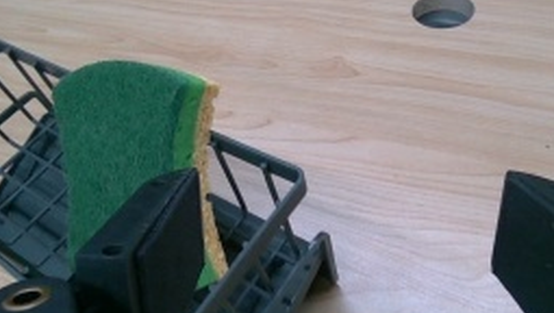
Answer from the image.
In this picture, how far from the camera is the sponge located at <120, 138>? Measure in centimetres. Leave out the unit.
19.2
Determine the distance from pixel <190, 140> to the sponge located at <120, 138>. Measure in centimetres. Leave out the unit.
2.7
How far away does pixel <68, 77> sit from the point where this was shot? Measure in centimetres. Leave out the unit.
20.9
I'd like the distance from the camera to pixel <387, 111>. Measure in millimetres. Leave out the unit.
328
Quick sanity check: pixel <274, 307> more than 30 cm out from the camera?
nope
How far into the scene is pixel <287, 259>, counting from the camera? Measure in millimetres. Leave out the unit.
226
